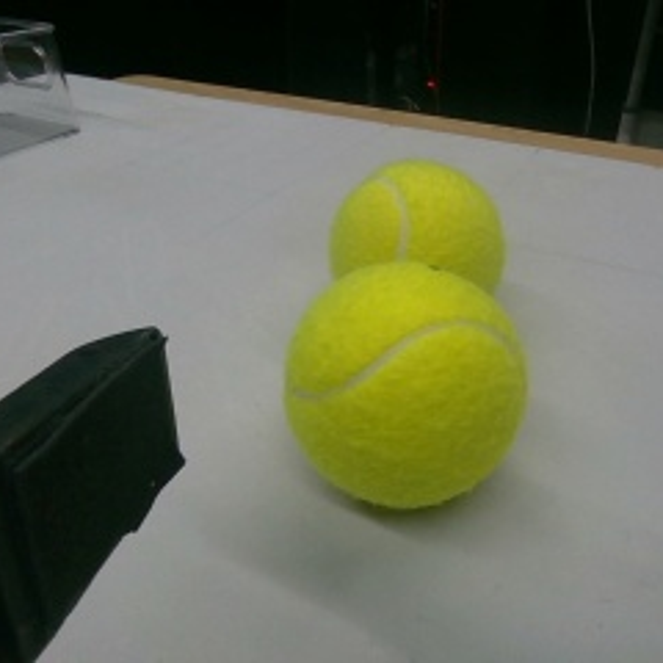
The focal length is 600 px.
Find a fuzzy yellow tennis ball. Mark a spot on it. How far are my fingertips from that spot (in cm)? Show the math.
Where the fingertips would meet: at (463, 377), depth ≈ 11.2 cm
Fuzzy yellow tennis ball: at (407, 371), depth ≈ 13.6 cm
Forward = object depth - fingertip depth = 13.6 - 11.2 = 2.4 cm
Right of the fingertips ≈ -1.1 cm
Down from the fingertips ≈ 0.0 cm
Straight-line distance = √(forward² + right² + down²) = √(2.4² + (-1.1)² + 0.0²) = 2.6 cm
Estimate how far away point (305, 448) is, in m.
0.150
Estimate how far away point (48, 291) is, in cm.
26.5
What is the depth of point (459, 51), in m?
1.690
